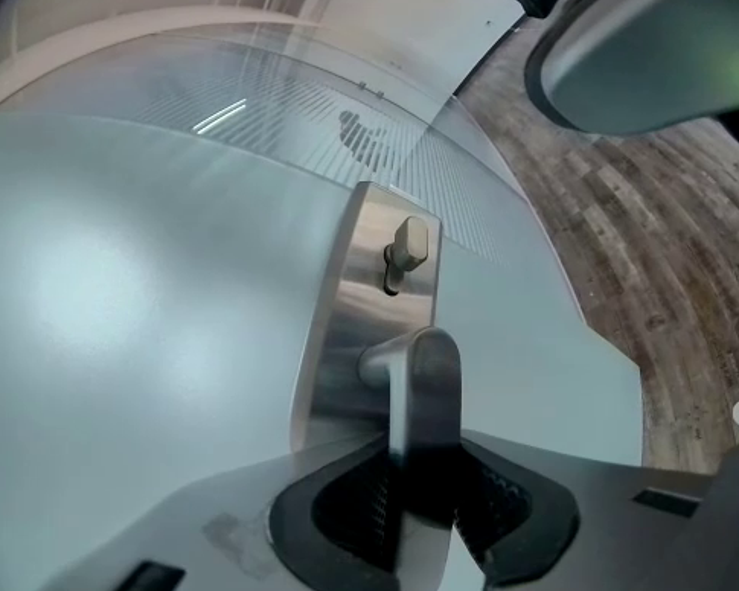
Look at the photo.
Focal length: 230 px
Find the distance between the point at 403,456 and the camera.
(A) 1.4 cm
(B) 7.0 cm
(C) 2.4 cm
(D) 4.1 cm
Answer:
B
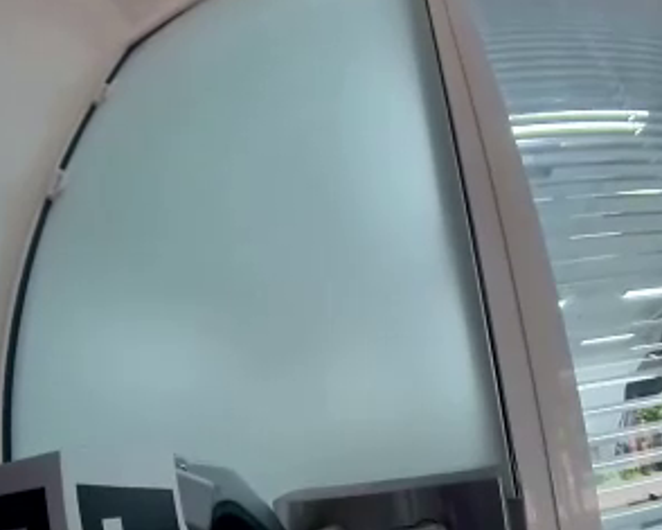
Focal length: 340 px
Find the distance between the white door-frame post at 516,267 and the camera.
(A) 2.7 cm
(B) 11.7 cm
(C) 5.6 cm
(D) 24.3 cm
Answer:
D
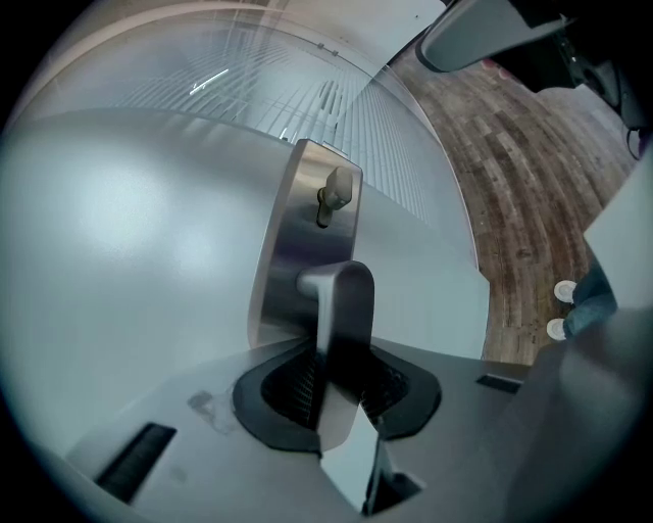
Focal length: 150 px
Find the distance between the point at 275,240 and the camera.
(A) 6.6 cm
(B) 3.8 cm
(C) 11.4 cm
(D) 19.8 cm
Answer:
C
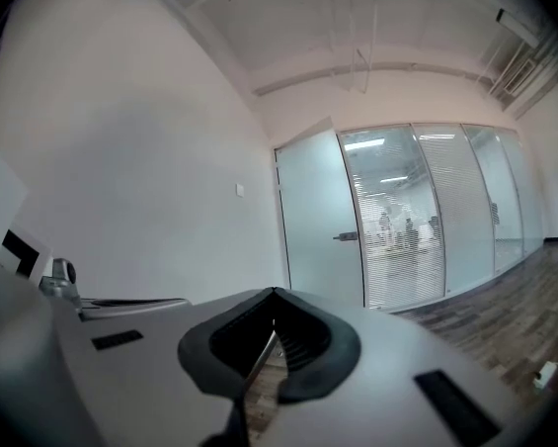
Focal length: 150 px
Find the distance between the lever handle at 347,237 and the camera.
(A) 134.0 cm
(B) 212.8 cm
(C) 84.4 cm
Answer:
A
